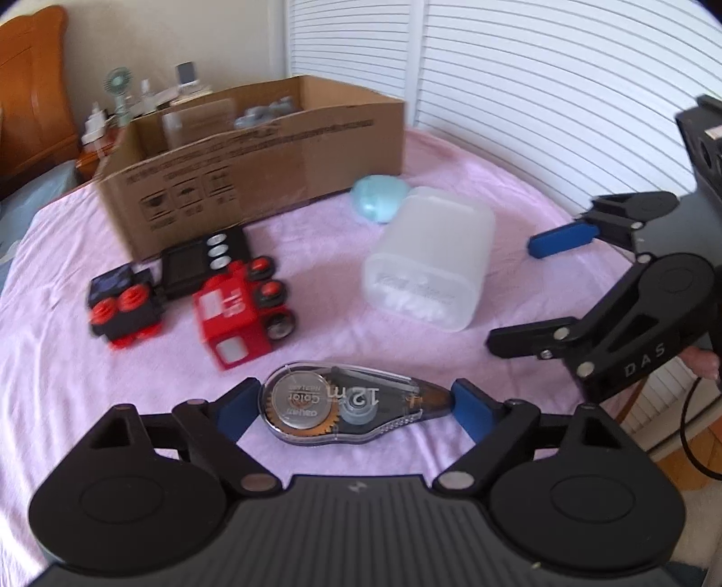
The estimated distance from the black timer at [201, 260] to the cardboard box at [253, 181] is 6.9 cm.
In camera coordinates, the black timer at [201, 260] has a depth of 21.1 cm.
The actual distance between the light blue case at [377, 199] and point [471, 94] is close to 45.1 cm.
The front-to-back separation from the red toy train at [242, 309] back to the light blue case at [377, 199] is 8.8 cm.
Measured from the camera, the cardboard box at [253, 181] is 22.8 cm away.
